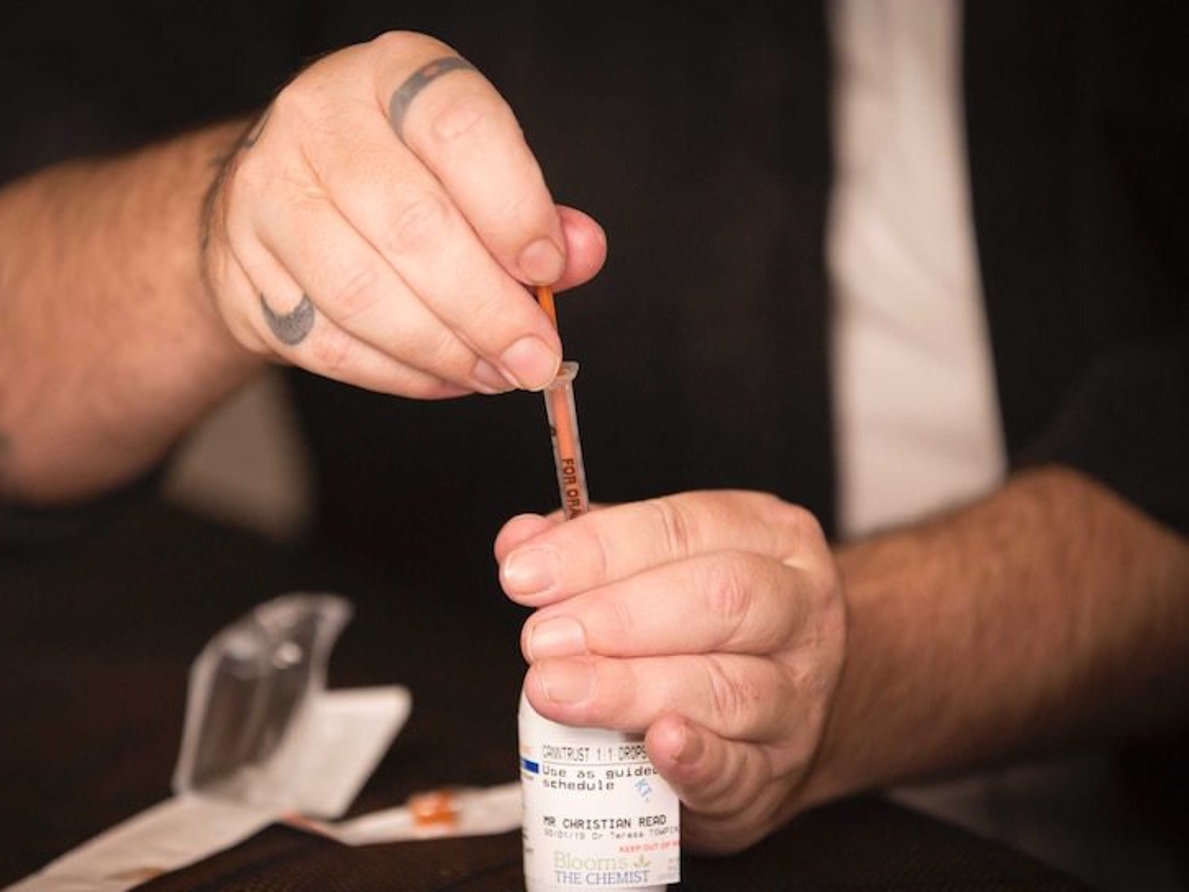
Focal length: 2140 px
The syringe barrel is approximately 0.3 inches in width.
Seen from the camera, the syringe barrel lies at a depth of 22.9 inches.
